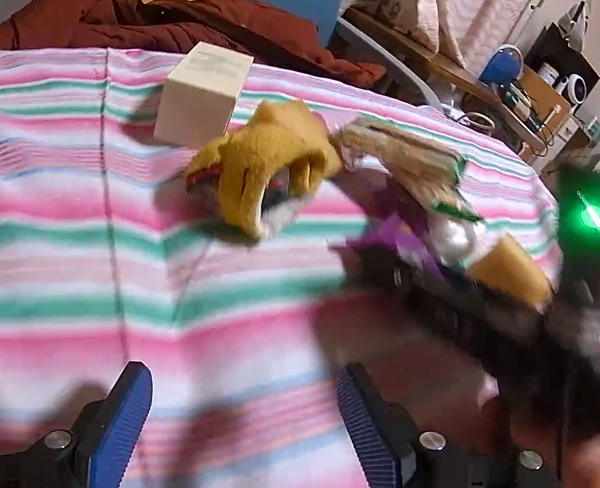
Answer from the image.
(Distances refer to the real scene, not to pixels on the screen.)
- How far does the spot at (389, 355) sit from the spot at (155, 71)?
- 0.322 meters
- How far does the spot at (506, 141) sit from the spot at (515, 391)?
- 2.173 meters
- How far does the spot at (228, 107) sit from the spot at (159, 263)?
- 0.111 meters
